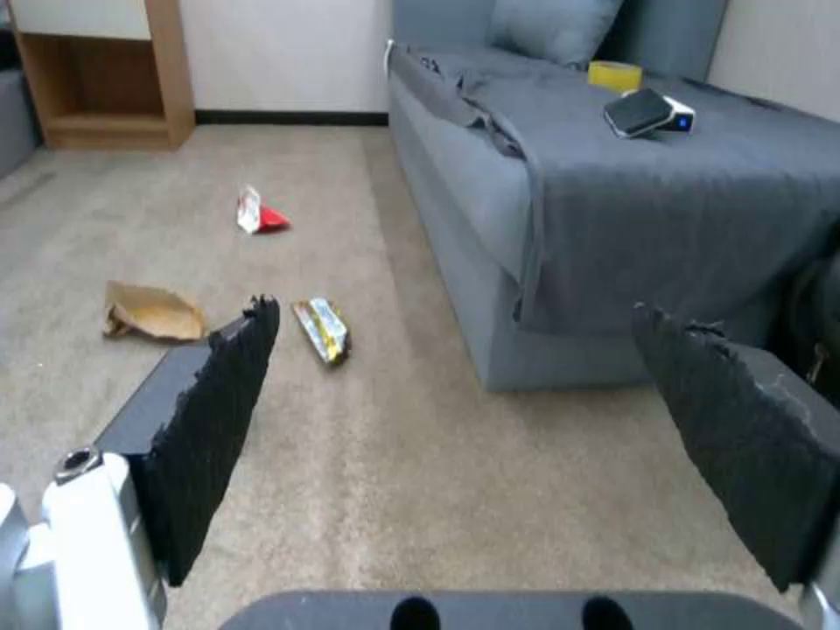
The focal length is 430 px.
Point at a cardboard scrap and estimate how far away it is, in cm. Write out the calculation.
Pixel: (153, 311)
Opposite edges: (105, 308), (202, 314)
Size in pixels = √((202 - 105)² + (314 - 308)²) = 97 px
Actual size ≈ 16.1 cm
Distance from the camera = focal length · actual size / size in pixels = 430 · 16.1 / 97 = 71.4 cm
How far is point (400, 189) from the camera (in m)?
1.380
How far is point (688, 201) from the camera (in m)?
0.564
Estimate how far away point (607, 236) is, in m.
0.548
